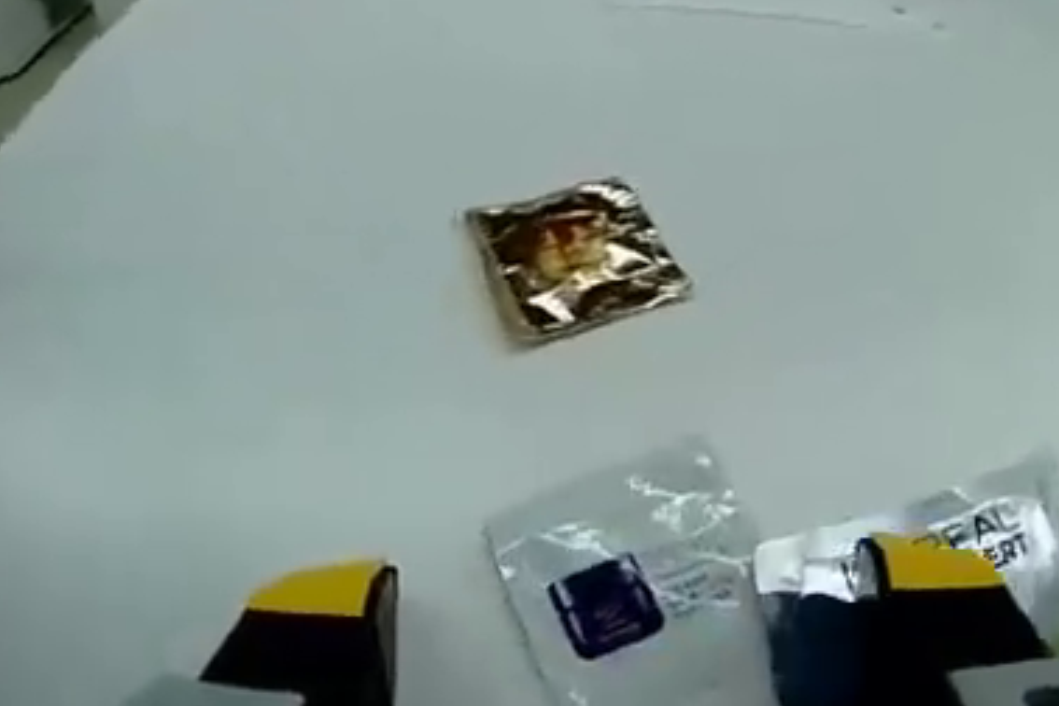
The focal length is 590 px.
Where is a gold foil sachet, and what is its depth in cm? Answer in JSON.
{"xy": [578, 259], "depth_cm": 20.1}
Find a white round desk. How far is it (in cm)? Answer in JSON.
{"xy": [256, 169], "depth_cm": 22.8}
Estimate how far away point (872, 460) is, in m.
0.156
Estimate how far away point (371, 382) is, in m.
0.166
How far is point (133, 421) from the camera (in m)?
0.146
